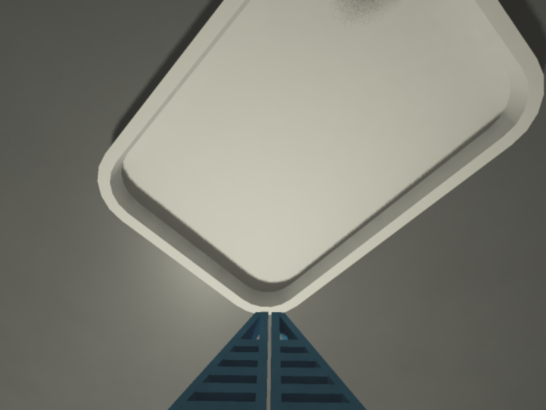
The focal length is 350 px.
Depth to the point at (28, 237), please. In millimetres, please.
238 millimetres
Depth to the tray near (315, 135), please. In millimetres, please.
197 millimetres
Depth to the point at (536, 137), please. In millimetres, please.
196 millimetres
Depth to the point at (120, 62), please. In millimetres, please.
187 millimetres
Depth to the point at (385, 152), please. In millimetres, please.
200 millimetres
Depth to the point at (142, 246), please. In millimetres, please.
238 millimetres
